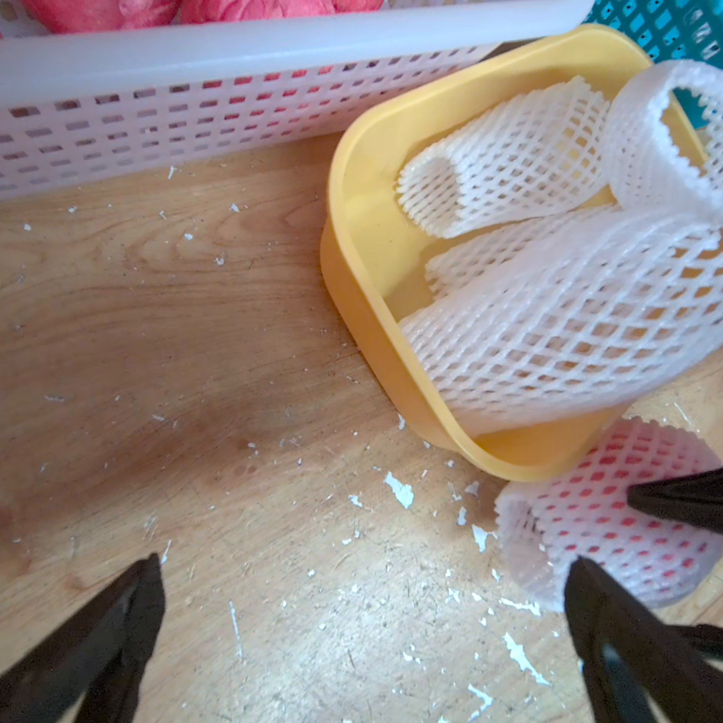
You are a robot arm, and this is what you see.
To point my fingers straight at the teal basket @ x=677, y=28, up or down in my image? Up.
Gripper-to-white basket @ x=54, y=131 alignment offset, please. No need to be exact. Left by 10 cm and up by 9 cm.
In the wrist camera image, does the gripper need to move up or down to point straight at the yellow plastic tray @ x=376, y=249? Up.
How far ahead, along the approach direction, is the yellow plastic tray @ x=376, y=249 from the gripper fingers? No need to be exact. 16 cm.
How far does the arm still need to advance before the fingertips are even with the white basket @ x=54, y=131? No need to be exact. 8 cm.
